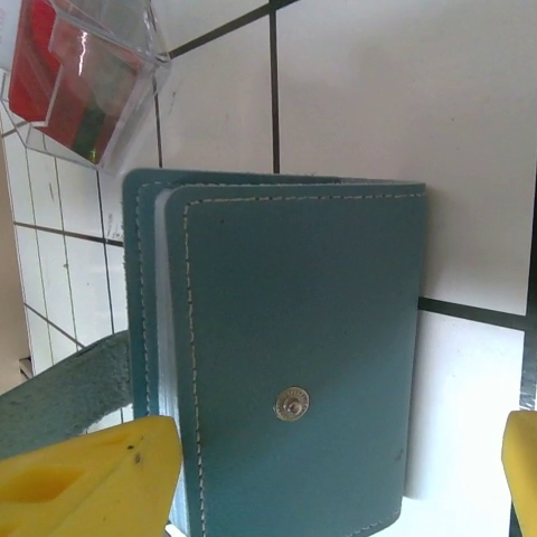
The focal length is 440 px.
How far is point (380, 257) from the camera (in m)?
0.117
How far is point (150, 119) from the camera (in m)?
0.240
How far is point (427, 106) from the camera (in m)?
0.122
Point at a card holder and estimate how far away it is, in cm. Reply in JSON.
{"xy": [298, 336], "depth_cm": 10.7}
